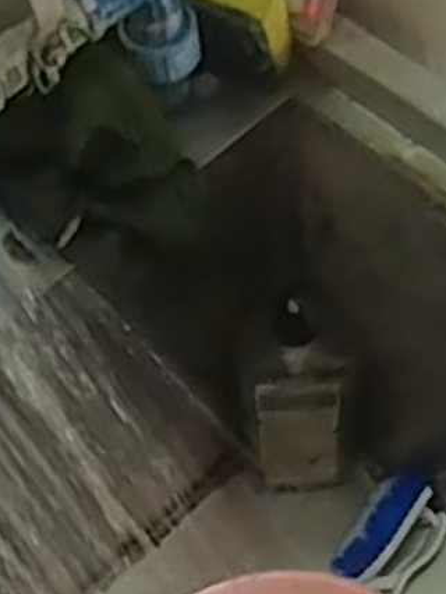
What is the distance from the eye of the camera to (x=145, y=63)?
2.035 ft

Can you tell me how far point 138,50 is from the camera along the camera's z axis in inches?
24.37

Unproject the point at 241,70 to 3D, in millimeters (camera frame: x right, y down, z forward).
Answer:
(12, -137, 671)

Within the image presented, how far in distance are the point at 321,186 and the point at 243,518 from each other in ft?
1.590

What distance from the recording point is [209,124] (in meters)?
0.680

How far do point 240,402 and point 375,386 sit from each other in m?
0.114

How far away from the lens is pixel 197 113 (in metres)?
0.686

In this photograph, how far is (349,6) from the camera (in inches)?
26.62

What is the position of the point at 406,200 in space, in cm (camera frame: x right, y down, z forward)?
(11.0, -5.7, 63.9)

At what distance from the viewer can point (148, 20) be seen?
61.1 centimetres

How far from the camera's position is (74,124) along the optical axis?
580 mm

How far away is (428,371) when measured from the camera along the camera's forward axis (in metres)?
0.779

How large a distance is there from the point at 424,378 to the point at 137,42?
336 millimetres

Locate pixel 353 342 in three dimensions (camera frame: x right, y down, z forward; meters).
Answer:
(0.103, 0.036, 0.825)

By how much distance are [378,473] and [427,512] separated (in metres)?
0.068

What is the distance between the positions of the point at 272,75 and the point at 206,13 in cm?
5.6

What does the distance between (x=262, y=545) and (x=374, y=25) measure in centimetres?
60.0

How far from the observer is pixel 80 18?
0.563 meters
